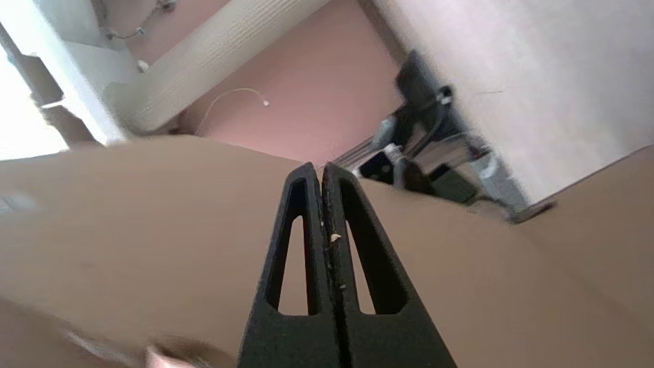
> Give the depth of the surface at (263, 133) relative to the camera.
140.0 cm
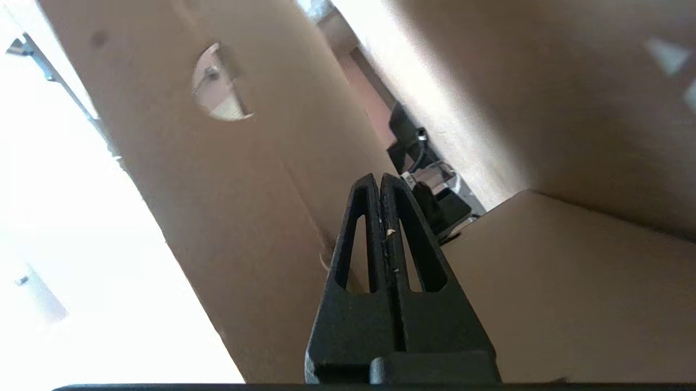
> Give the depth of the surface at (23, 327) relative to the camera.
161.1 cm
